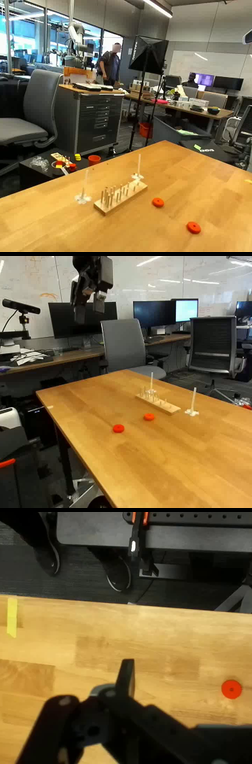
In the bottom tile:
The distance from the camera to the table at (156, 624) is 20.6 in.
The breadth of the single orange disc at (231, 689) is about 1.5 in.
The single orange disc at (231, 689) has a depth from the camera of 19.7 in.
